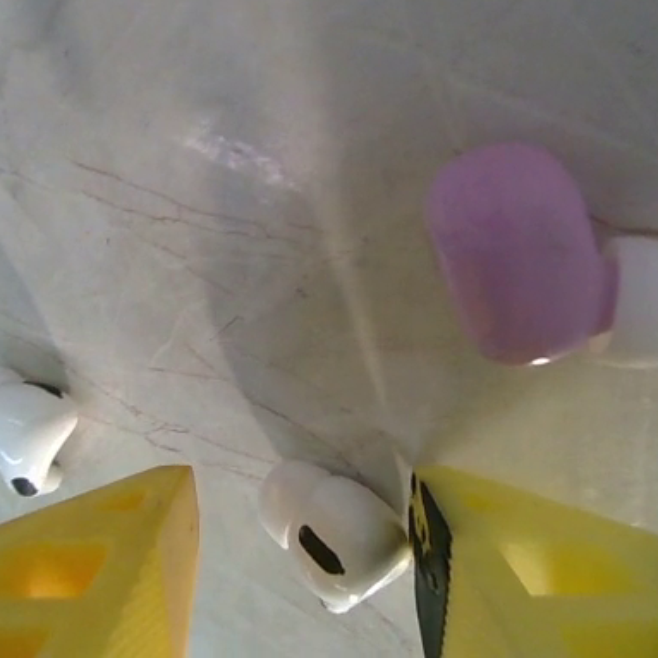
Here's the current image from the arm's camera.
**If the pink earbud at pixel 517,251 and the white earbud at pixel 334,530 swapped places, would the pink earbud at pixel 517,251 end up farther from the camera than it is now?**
yes

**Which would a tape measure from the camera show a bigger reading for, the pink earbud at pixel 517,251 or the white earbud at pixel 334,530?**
the white earbud

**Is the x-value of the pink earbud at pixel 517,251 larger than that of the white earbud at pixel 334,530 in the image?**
yes

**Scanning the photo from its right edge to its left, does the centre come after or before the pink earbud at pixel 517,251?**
after

